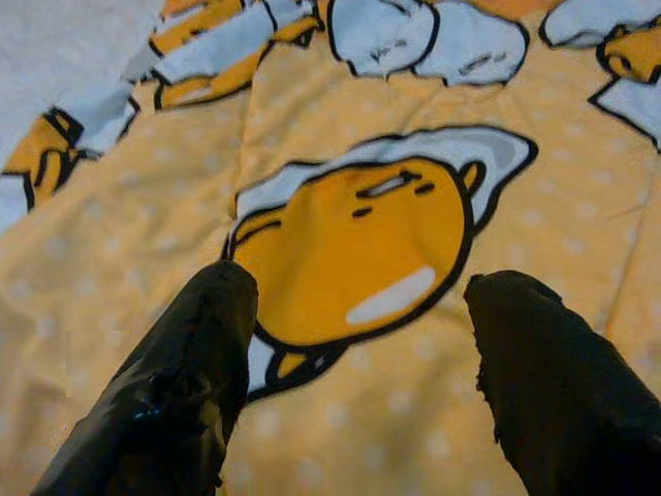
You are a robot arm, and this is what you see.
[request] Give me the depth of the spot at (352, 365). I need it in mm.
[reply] ~196 mm.
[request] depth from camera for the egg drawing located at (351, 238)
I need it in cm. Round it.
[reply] ~23 cm.
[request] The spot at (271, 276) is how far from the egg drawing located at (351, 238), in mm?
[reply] ~49 mm.
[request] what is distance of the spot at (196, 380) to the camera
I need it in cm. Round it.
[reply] ~6 cm.
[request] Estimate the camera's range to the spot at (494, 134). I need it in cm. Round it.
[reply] ~27 cm.
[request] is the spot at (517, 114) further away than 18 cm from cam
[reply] Yes.
